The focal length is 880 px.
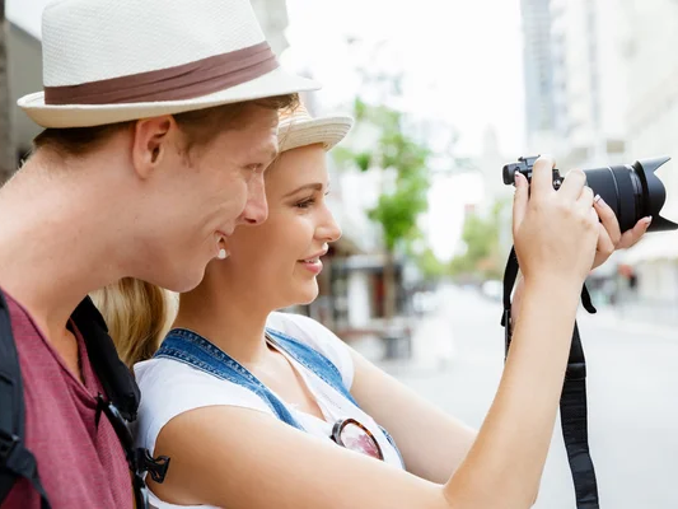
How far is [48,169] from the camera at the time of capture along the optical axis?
118 cm

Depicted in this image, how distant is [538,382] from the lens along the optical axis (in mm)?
1354

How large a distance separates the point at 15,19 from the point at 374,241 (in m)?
32.7

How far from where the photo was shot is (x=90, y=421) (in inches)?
46.6

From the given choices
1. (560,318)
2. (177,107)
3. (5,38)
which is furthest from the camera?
(5,38)

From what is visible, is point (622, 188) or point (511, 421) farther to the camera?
point (622, 188)

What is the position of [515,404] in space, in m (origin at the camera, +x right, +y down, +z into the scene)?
(0.27, 0.23, 1.33)

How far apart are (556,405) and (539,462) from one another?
0.09 m

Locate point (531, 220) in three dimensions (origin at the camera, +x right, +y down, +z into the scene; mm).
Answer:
(318, -56, 1464)

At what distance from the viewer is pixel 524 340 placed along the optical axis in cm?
138

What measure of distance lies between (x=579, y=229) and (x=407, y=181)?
19.7 meters

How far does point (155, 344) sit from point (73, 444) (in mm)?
749

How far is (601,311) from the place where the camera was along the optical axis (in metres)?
42.1

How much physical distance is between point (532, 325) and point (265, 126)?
0.52 meters

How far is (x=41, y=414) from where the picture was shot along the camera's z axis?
105 centimetres

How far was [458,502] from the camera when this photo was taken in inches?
51.6

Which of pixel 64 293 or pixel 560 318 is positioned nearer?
pixel 64 293

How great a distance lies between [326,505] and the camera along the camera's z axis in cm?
135

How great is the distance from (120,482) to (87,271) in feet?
0.98

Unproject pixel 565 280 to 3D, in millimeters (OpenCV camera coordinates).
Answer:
(366, 42, 1426)

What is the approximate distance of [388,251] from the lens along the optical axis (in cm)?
2197

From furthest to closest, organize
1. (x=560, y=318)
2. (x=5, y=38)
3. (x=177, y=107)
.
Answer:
(x=5, y=38) → (x=560, y=318) → (x=177, y=107)

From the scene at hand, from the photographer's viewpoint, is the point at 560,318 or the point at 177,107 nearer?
the point at 177,107
